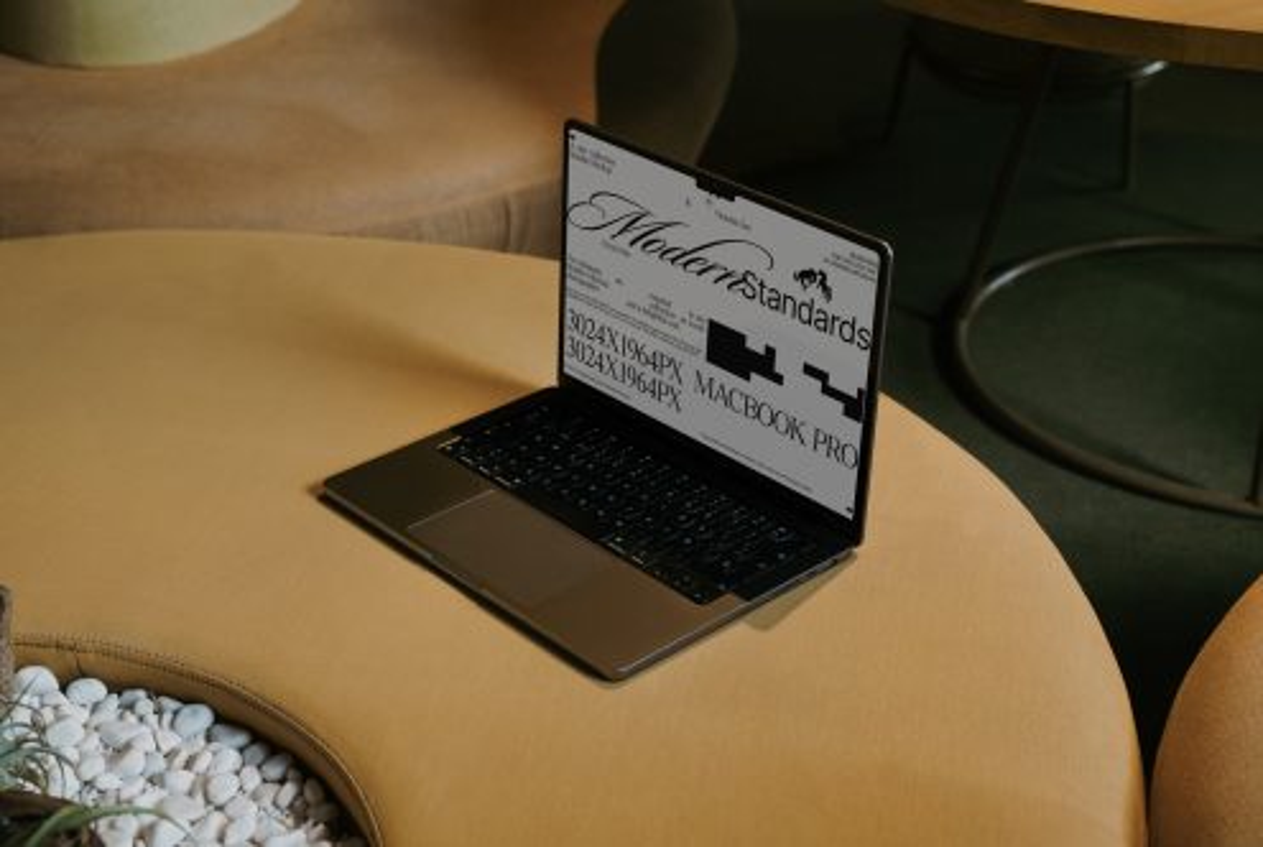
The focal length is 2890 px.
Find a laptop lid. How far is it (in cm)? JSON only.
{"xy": [723, 320], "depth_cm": 206.8}
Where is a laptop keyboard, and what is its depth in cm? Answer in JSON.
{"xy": [636, 501], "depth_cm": 209.0}
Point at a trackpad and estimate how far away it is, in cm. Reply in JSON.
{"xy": [511, 549], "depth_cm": 205.1}
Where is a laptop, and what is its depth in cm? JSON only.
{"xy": [657, 422], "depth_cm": 214.5}
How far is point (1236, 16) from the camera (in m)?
2.70
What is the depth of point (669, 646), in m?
1.96
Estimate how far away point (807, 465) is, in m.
2.04
